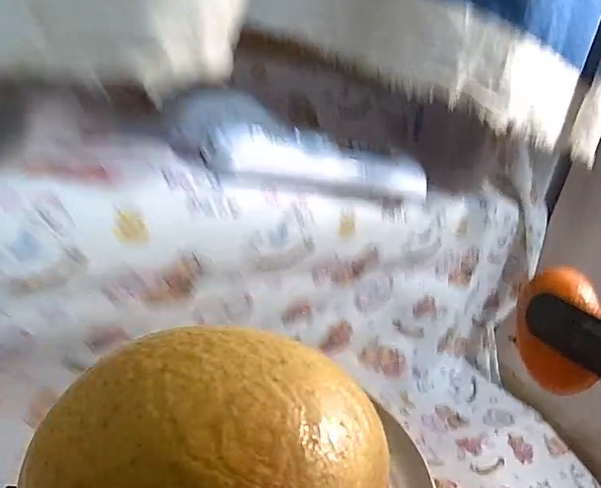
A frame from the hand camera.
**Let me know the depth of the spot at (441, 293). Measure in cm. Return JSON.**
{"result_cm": 40.4}

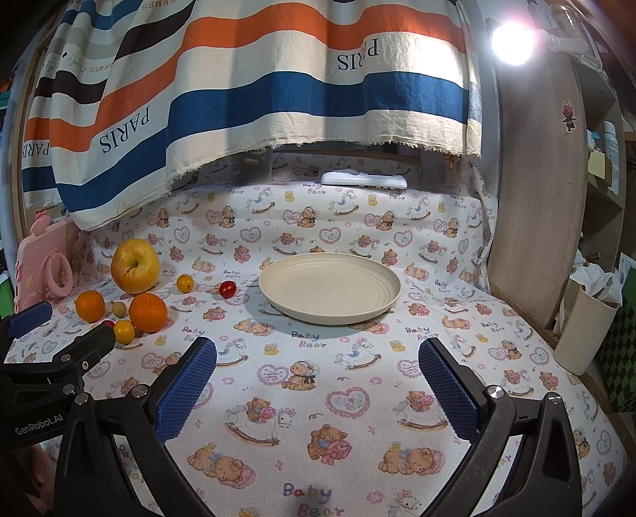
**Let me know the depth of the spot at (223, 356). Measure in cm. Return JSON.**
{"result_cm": 22.1}

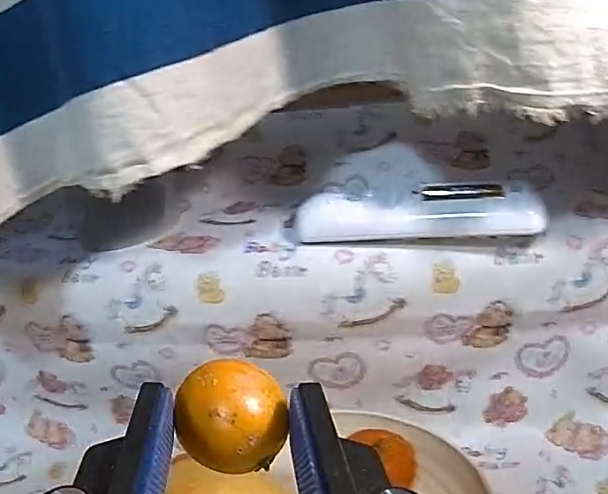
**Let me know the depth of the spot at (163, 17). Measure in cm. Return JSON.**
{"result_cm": 22.0}

